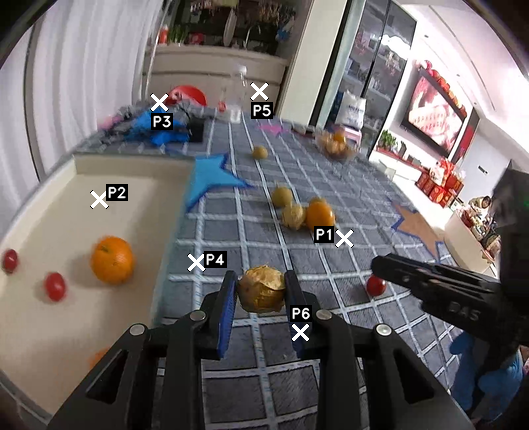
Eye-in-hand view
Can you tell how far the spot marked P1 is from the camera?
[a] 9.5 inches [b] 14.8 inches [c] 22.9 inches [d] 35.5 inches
[a]
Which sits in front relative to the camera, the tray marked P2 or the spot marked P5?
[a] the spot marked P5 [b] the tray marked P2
[b]
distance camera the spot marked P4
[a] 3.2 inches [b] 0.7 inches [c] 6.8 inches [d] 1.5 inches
[c]
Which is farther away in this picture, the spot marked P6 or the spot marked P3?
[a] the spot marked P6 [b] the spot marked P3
[b]
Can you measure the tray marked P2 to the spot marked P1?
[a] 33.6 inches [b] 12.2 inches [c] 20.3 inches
[b]
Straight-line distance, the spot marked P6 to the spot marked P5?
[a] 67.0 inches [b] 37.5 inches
[a]
